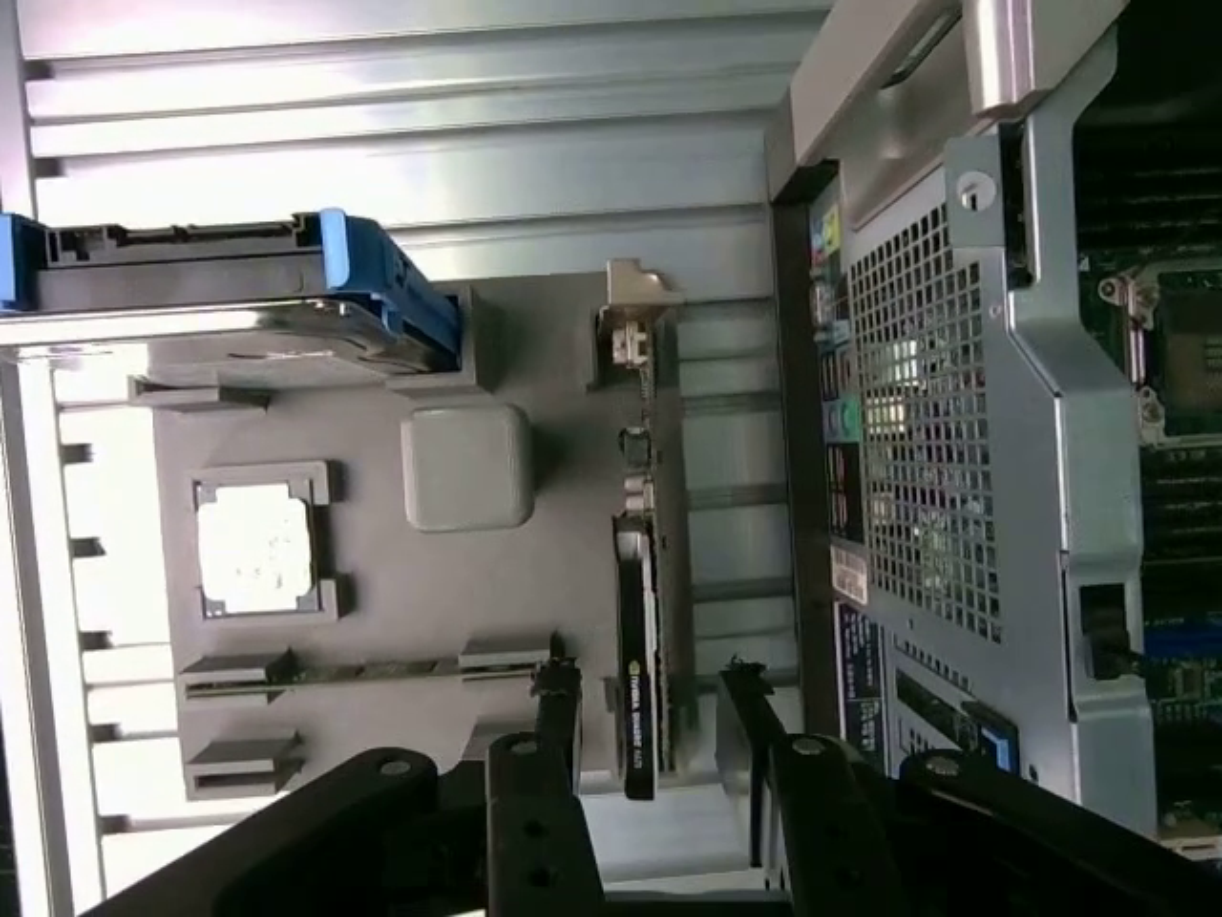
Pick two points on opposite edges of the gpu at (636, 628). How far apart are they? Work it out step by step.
True size ≈ 9.3 cm
Endpoints: (633, 516), (643, 798)
Size in pixels = √((643 − 633)² + (798 − 516)²) = 282 px
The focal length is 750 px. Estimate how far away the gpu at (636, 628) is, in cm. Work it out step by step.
Depth = focal length × true size / size in pixels = 750 × 9.3 / 282 = 24.7 cm
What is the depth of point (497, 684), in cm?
29.5
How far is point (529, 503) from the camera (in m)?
0.177
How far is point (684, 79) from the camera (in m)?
0.313
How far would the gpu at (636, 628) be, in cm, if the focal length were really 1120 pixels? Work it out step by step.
Depth = focal length × true size / size in pixels = 1120 × 9.3 / 282 = 36.9 cm
